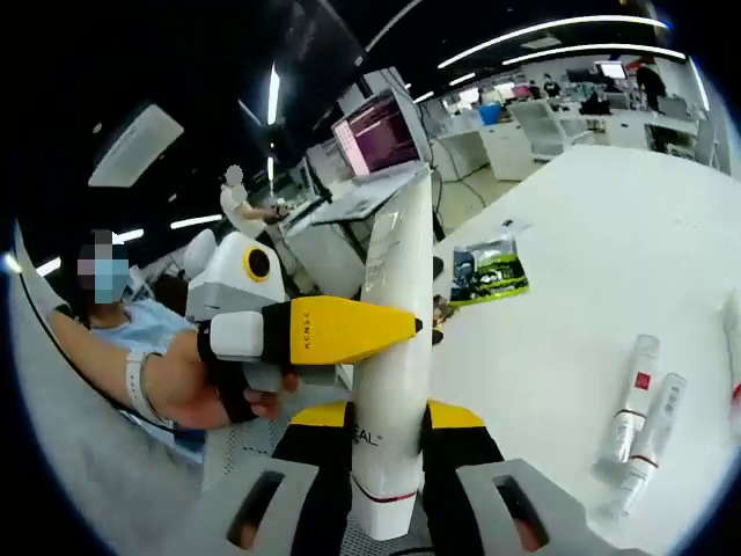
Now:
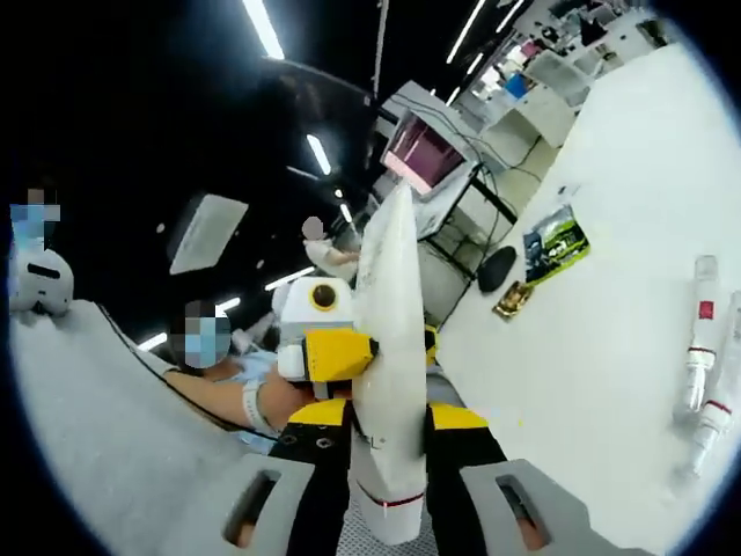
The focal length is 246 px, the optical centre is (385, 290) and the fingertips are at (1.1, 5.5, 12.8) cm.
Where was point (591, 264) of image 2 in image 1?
[524, 304]
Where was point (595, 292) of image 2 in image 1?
[527, 333]
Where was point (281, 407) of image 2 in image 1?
[172, 390]
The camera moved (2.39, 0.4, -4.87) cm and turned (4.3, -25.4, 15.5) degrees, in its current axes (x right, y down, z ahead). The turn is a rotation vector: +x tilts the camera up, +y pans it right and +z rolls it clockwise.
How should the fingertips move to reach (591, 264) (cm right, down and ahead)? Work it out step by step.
Same point in image 1: (524, 304)
Lens distortion: too large to triangulate
Depth: about 21.7 cm
Right of the camera: about 24.6 cm
Down from the camera: about -3.1 cm
From the fingertips = (right, down, depth) - fingertips = (24.6, -3.1, 21.7) - (1.1, 5.5, 12.8) = (23.5, -8.6, 8.9) cm
Between the fingers? no
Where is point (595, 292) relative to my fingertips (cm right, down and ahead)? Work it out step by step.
Same point in image 1: (527, 333)
Lens distortion: too large to triangulate
Depth: about 19.3 cm
Right of the camera: about 22.6 cm
Down from the camera: about 0.2 cm
From the fingertips = (right, down, depth) - fingertips = (22.6, 0.2, 19.3) - (1.1, 5.5, 12.8) = (21.5, -5.3, 6.5) cm
Between the fingers? no
